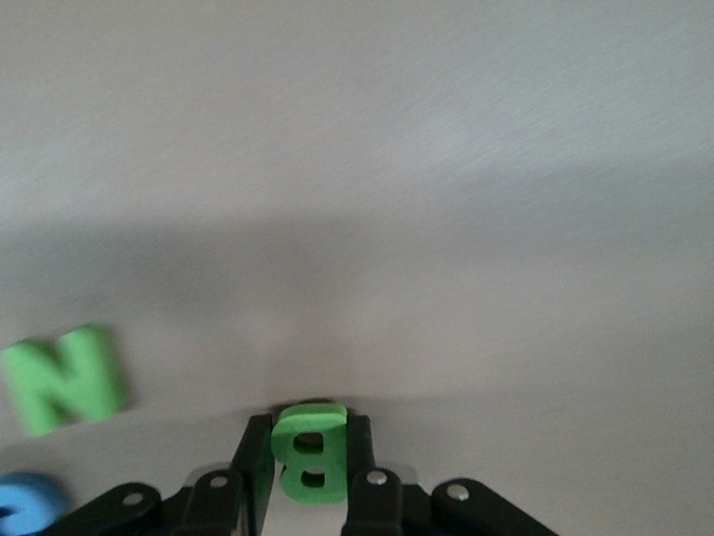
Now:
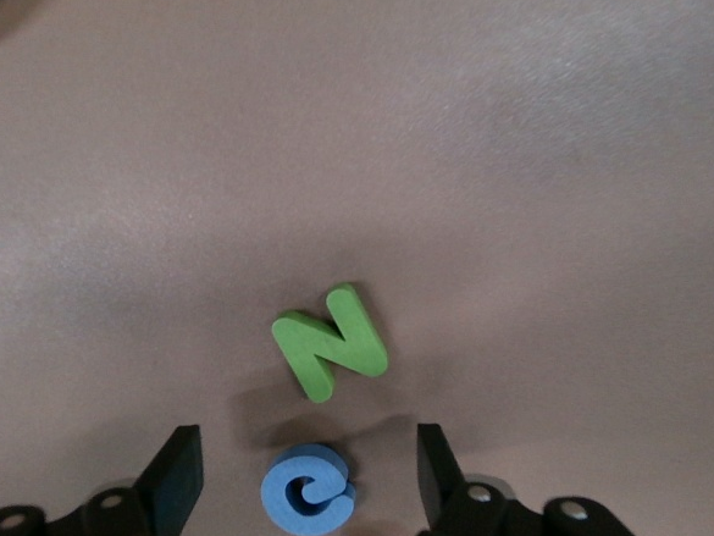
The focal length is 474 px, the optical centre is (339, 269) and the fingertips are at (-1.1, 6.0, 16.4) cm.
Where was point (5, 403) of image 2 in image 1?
out of view
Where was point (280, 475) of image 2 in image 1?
out of view
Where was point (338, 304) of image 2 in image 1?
[73, 346]
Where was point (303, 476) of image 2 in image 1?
[8, 505]
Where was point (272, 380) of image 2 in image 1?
out of view
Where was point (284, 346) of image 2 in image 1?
[9, 376]
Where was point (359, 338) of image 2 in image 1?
[89, 381]
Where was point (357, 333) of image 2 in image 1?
[87, 376]
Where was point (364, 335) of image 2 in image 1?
[96, 378]
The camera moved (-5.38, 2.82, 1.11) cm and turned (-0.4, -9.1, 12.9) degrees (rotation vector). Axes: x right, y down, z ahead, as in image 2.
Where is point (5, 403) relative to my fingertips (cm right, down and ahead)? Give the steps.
Match in image 1: out of view, so can't triangulate
Depth by eye ~ 17.5 cm
Right of the camera ~ -12.5 cm
Down from the camera ~ 5.0 cm
From the fingertips = (right, down, depth) - fingertips = (-12.5, 5.0, 17.5) - (-1.1, 6.0, 16.4) = (-11.4, -1.0, 1.1) cm
Between the fingers? no
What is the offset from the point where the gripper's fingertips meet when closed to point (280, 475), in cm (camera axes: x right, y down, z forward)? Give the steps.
Match in image 1: out of view, so can't triangulate
Depth by eye ~ 16.4 cm
Right of the camera = (x - centre x) * depth / focal length = (280 - 339) * 16.4 / 474 = -2.0 cm
Down from the camera = (y - centre y) * depth / focal length = (475 - 269) * 16.4 / 474 = 7.1 cm
From the fingertips = (right, down, depth) - fingertips = (-2.0, 7.1, 16.4) - (-1.1, 6.0, 16.4) = (-0.9, 1.1, 0.0) cm
Between the fingers? maybe
